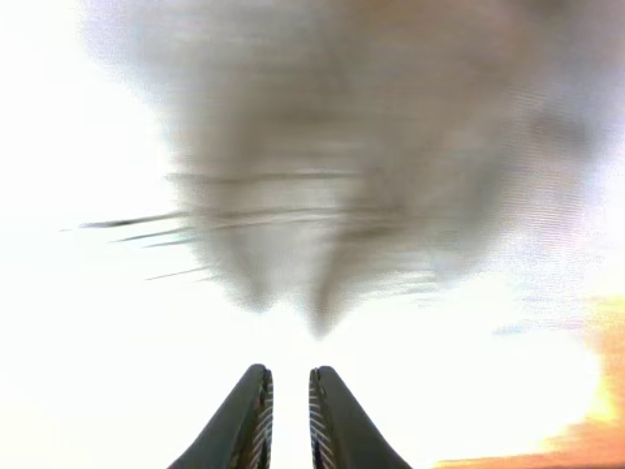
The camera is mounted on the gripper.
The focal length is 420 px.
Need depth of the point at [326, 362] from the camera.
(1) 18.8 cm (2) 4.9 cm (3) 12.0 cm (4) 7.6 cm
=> 1
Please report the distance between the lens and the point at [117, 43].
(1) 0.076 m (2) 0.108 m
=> 2
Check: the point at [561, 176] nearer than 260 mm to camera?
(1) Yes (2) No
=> 1
